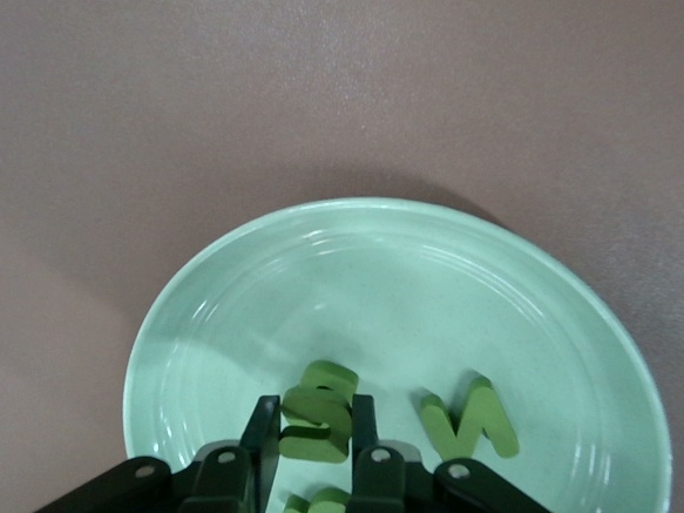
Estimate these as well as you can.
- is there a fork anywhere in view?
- no, no fork
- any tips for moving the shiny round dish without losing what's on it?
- keep it level, move slowly
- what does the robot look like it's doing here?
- picking or placing green letters
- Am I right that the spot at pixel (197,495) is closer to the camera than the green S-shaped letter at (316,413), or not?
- yes
